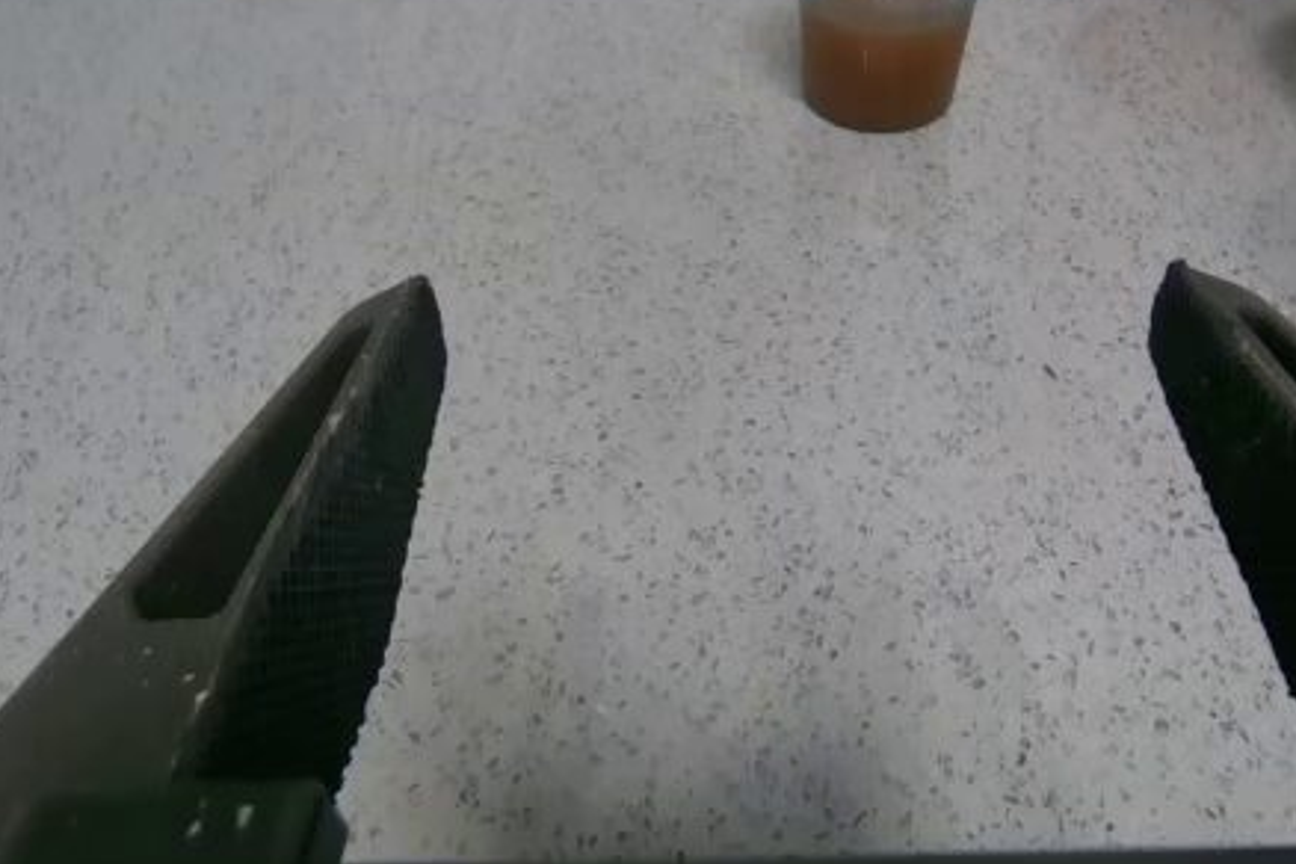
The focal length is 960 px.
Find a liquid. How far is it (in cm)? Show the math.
Pixel: (889, 22)
Edges: (803, 44), (963, 44)
Size in the image = 963 - 803 = 160 px
True size ~ 6.8 cm
Depth = focal length * true size / size in the image = 960 * 6.8 / 160 = 40.8 cm
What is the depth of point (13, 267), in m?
0.391
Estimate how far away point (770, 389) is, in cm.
33.2
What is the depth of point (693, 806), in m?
0.238
